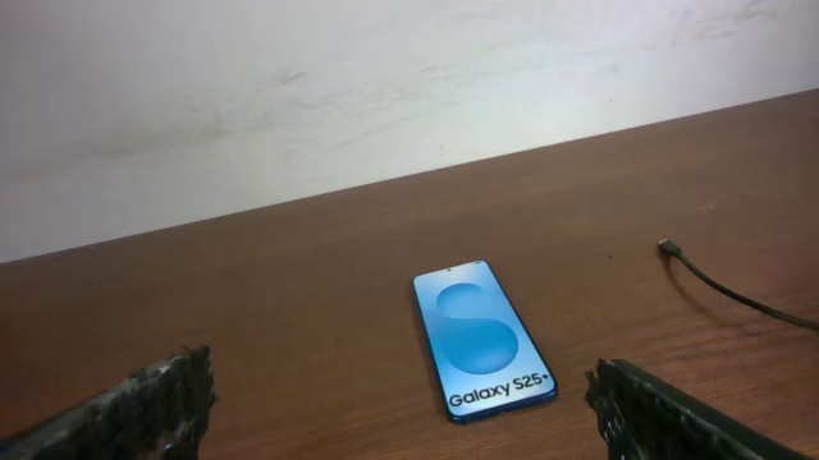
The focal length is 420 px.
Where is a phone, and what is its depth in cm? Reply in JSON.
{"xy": [495, 377], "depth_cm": 28.5}
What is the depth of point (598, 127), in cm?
62.7
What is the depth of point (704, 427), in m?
0.065
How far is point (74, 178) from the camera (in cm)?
56.5
